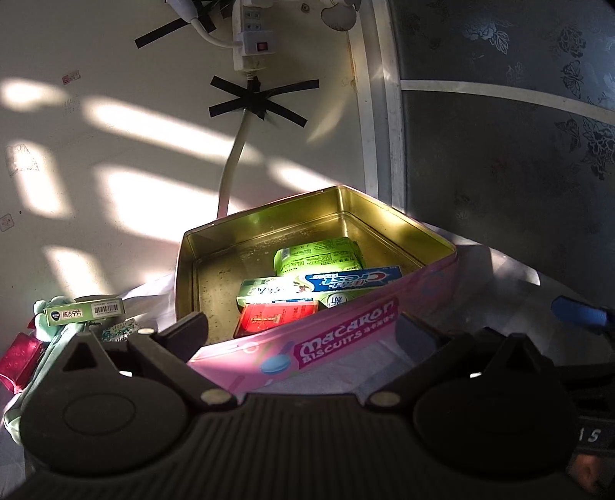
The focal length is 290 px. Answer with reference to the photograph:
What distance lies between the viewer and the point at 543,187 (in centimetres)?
35.8

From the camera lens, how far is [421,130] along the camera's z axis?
545mm

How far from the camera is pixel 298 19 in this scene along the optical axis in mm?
443

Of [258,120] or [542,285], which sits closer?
[542,285]

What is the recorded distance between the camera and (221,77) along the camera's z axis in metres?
0.422

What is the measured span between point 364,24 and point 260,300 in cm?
59.2

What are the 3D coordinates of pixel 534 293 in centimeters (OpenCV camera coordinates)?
(30.8, 6.0, 28.1)

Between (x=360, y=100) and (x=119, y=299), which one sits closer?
(x=119, y=299)

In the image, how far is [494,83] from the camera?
1.163 ft

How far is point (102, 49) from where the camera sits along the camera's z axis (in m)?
0.290

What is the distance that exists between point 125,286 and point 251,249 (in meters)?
0.252

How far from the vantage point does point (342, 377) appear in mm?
253

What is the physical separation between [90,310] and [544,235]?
2.483 feet

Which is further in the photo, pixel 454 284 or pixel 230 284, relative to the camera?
pixel 230 284

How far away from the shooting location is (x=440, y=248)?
31.3cm

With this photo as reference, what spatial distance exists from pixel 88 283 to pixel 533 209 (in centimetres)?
82.1

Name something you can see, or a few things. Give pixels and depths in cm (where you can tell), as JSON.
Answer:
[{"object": "green medicine box", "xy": [85, 310], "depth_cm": 31.1}, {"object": "red pouch", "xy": [19, 360]}, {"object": "tissue pack", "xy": [119, 329], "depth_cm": 32.3}, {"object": "green packet", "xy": [319, 260], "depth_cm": 39.1}, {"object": "red box", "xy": [277, 317]}, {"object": "pink macaron tin", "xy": [346, 327], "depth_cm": 25.5}]

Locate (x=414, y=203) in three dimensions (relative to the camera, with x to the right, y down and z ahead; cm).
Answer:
(27.9, -10.8, 65.7)
